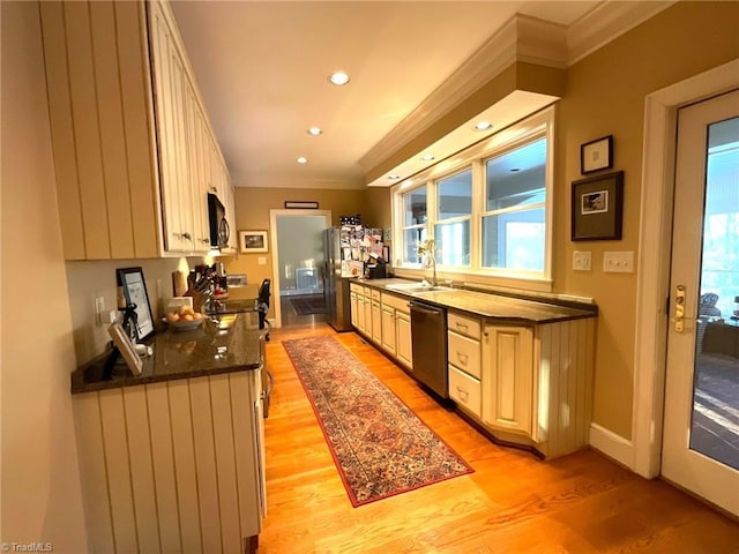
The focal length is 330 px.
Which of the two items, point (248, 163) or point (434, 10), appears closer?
point (434, 10)

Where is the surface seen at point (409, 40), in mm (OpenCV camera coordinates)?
(251, -1487, 2072)

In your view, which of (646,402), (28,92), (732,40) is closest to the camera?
(28,92)

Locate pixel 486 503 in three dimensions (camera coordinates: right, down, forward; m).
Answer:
(0.61, 1.18, 1.72)

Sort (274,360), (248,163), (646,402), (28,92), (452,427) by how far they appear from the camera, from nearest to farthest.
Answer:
(28,92), (646,402), (452,427), (274,360), (248,163)

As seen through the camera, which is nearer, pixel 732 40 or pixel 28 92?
pixel 28 92

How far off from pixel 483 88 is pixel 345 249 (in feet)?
11.0

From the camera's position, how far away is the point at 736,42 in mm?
1427

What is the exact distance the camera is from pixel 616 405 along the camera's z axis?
2.01 m

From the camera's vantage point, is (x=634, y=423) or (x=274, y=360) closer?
(x=634, y=423)

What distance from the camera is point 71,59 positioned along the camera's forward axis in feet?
3.73

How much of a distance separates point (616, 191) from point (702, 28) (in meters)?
0.77

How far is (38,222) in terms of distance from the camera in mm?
1066

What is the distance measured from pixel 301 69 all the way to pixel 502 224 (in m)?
2.12

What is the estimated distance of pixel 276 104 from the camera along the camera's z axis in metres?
2.95

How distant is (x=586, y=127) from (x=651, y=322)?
125 cm

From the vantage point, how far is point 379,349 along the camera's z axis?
4.35 meters

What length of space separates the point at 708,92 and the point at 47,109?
107 inches

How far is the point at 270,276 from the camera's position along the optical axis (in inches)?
229

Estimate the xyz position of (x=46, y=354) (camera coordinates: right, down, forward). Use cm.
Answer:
(-106, 26, 108)

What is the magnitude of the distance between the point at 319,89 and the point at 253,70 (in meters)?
0.53

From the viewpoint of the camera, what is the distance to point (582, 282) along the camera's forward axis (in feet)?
7.13

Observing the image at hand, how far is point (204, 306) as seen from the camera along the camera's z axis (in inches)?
112
